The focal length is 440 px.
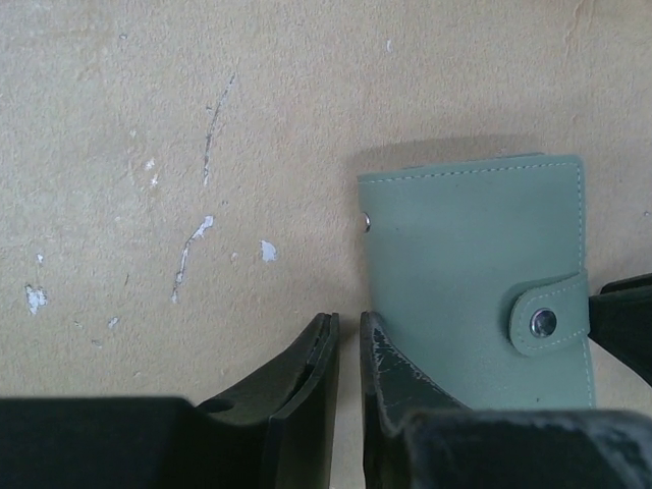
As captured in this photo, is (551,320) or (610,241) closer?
(551,320)

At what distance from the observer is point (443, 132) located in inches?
6.03

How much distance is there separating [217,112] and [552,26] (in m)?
0.12

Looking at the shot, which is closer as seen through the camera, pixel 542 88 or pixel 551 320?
pixel 551 320

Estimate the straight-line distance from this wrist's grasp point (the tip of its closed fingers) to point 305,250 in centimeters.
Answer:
2.9

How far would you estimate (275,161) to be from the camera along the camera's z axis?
14.7 cm

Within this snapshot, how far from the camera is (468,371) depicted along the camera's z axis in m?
0.14

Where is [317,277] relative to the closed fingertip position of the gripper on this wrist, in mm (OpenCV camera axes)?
(-11, -15, 5)

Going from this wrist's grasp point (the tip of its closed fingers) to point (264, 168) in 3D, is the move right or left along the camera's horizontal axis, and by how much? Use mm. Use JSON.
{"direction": "left", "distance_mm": 28}

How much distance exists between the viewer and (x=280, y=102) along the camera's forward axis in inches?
5.74

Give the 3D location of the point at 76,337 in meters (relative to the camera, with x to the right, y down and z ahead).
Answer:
(-0.078, 0.029, 0.145)

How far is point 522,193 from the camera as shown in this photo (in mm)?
134

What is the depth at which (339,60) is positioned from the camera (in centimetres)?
14.7

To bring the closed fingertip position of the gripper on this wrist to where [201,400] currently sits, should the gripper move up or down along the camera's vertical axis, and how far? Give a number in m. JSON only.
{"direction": "down", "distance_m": 0.026}

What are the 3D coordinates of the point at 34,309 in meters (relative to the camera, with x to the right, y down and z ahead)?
(-0.089, 0.020, 0.143)

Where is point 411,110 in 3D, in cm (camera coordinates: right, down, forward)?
(3.0, -4.7, 15.1)

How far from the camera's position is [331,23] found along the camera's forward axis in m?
0.14

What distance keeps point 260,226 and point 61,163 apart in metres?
0.06

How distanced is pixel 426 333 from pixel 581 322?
0.177 feet

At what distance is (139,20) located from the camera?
0.456 ft

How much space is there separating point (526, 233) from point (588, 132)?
6.0 centimetres

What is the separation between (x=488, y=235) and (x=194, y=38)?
0.364 feet

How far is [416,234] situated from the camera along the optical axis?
135 millimetres

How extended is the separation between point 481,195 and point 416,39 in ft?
0.20
